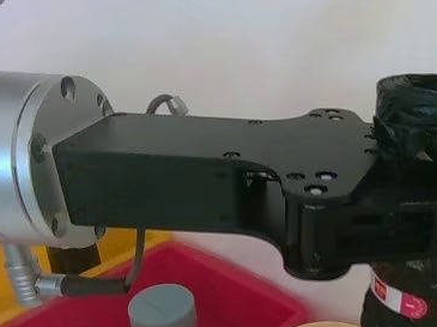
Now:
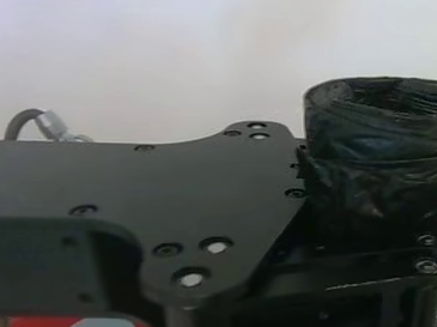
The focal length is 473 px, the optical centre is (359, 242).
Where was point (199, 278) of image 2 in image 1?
[320, 191]
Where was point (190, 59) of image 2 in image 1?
[254, 63]
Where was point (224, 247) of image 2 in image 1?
[331, 177]
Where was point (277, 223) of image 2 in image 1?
[363, 167]
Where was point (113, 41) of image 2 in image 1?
[185, 47]
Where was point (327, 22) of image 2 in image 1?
[376, 34]
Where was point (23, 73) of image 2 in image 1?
[101, 75]
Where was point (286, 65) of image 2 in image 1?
[338, 70]
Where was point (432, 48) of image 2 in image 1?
out of view
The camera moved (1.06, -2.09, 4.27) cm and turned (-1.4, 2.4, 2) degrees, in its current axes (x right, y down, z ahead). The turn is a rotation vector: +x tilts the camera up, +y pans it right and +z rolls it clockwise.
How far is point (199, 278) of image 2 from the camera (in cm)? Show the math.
Match in image 1: (320, 191)
Lens distortion: small
Corrected for the turn = (320, 191) rotated by (1.4, -2.4, -2) degrees = (298, 181)
Disparity in x = 298 - 199 = 99 px
Pixels from centre = 298 - 359 = -61 px
Depth = (focal length * move right - pixels from centre * move ahead) / disparity = (473 * 1.06 - (-61) * 4.27) / 99 = (501.38 - (-260.47)) / 99 = 761.85 / 99 = 7.7 cm
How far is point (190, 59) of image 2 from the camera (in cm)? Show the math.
Match in image 1: (254, 63)
Lens distortion: small
Corrected for the turn = (254, 63) rotated by (1.4, -2.4, -2) degrees = (225, 52)
Disparity in x = 225 - 190 = 35 px
Pixels from centre = 225 - 359 = -134 px
Depth = (focal length * move right - pixels from centre * move ahead) / disparity = (473 * 1.06 - (-134) * 4.27) / 35 = (501.38 - (-572.18)) / 35 = 1073.56 / 35 = 30.7 cm
